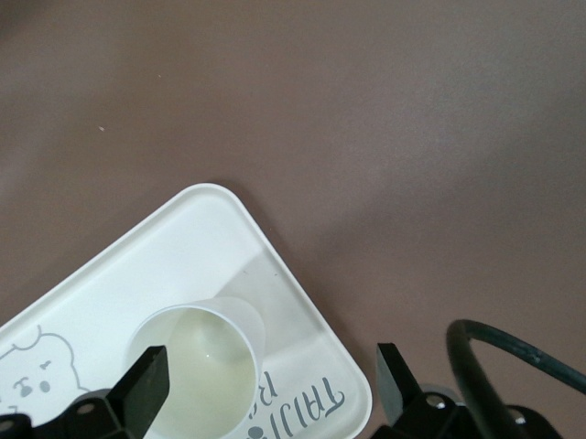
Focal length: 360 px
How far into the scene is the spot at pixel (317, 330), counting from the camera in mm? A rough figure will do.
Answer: Around 266 mm
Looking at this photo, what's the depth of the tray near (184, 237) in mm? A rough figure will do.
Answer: Around 277 mm
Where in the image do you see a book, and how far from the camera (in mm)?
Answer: I can't see the book here.
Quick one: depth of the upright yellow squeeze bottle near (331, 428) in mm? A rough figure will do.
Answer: I'd need a view that shows the upright yellow squeeze bottle, and this one doesn't.
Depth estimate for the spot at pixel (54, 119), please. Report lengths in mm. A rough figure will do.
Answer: Around 292 mm
